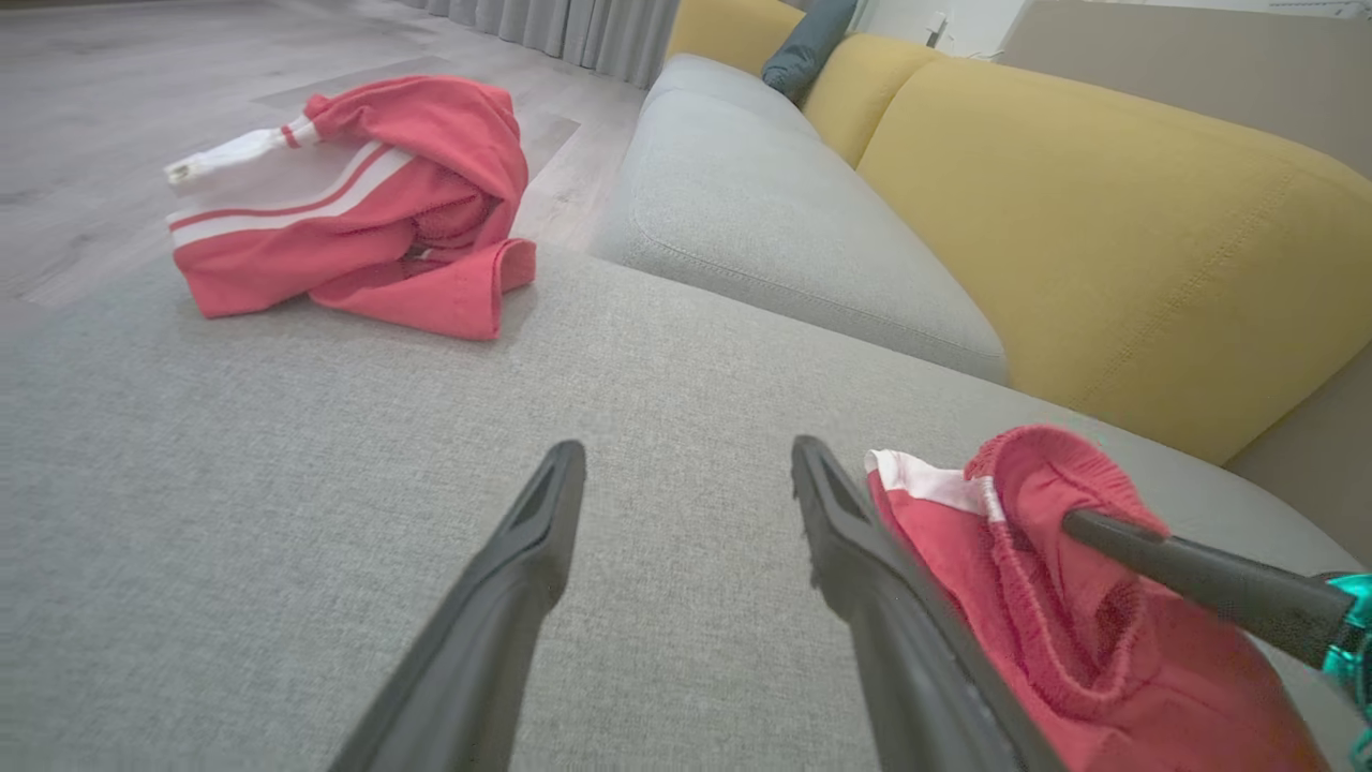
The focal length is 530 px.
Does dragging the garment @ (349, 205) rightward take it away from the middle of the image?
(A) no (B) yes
(A)
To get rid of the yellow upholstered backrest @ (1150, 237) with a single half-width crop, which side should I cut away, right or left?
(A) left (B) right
(B)
